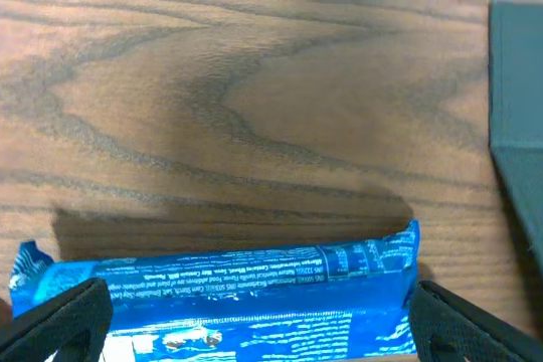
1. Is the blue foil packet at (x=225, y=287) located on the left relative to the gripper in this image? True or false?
True.
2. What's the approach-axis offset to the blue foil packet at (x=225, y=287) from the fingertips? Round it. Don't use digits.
Two centimetres.
